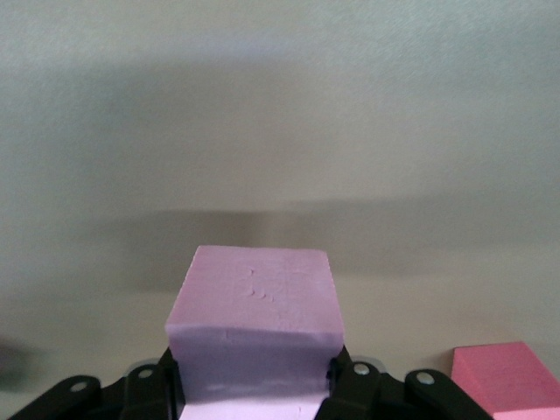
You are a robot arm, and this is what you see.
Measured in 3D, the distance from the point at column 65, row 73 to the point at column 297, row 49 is 0.138 m.
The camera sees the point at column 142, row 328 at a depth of 0.279 m.
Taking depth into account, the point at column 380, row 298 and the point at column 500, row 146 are 0.138 m apart.
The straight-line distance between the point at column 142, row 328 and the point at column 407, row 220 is 0.227 m.
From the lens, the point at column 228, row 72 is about 0.198 m away.
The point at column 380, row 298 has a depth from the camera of 0.268 m.
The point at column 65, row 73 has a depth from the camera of 0.198 m.
